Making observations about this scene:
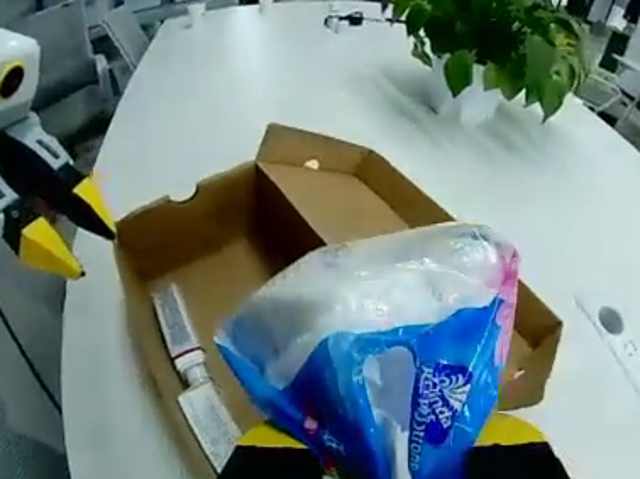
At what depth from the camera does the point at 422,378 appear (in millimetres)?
70

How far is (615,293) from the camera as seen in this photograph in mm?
337

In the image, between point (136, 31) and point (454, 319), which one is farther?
point (136, 31)

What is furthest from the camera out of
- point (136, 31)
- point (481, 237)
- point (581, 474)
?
point (136, 31)

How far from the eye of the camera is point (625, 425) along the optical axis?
0.223 metres

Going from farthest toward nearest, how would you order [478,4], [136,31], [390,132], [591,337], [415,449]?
[136,31], [390,132], [478,4], [591,337], [415,449]

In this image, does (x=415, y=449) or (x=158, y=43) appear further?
(x=158, y=43)

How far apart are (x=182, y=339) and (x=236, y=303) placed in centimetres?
7.0

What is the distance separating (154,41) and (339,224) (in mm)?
1127

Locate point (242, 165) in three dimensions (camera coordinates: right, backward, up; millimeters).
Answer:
(-76, -335, 71)

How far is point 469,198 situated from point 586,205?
221 millimetres

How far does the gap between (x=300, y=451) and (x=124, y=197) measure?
1.538 feet

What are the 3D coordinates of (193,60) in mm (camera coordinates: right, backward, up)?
(-349, -811, 462)

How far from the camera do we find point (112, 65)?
1641 mm

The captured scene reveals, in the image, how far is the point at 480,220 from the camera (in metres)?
0.419

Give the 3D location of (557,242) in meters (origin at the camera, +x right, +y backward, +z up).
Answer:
(0.311, -0.395, -0.002)

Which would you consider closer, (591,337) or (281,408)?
(281,408)

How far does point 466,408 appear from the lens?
0.068 meters

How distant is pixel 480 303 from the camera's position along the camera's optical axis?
7.5 centimetres

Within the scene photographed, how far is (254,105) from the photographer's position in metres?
0.612

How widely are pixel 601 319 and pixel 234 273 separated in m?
0.419

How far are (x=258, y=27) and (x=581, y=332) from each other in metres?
1.185

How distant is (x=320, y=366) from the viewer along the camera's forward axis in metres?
0.076
